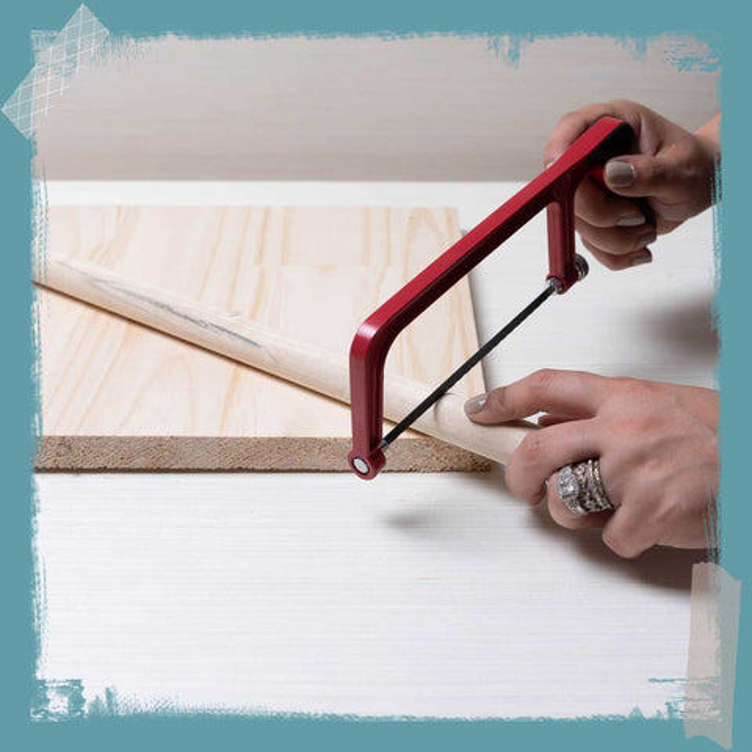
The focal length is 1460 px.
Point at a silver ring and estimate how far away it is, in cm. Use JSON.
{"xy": [583, 488], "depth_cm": 73.2}
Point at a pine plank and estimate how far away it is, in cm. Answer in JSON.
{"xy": [263, 285], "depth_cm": 97.7}
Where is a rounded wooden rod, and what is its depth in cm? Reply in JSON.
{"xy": [270, 351], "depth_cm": 86.3}
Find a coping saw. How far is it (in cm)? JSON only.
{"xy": [461, 265], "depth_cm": 73.7}
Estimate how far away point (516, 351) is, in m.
0.946
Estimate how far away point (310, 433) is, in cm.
82.8
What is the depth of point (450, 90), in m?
1.207
